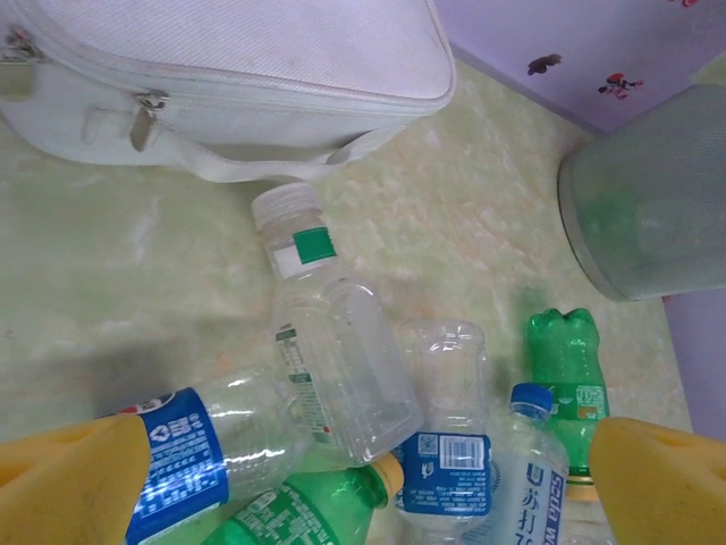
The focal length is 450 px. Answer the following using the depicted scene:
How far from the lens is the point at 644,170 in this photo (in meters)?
0.464

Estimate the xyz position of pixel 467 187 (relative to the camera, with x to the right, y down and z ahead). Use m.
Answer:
(0.104, -0.083, 0.441)

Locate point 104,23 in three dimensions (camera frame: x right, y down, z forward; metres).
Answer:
(-0.099, -0.095, 0.169)

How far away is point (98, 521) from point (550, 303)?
469mm

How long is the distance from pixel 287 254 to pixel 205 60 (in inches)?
4.26

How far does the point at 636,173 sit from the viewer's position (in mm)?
470

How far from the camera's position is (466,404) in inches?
11.20

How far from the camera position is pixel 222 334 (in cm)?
26.2

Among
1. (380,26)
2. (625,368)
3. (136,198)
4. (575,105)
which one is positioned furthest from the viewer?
(575,105)

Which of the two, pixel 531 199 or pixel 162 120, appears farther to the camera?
pixel 531 199

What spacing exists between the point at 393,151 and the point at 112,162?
0.734ft

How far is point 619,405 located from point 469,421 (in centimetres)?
33.3

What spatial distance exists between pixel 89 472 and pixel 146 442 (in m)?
0.021

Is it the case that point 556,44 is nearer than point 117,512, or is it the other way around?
point 117,512

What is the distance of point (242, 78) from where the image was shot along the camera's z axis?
202mm

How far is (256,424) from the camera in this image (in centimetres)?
20.3

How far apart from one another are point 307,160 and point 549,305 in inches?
12.49

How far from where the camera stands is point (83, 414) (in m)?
0.212

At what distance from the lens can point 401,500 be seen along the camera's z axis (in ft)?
0.891

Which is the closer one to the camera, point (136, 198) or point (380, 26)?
point (136, 198)

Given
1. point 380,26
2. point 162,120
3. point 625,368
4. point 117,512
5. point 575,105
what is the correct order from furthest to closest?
point 575,105 > point 625,368 > point 380,26 > point 162,120 > point 117,512

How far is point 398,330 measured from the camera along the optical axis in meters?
0.322

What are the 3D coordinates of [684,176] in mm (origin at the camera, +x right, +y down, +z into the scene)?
(316, -94, 433)
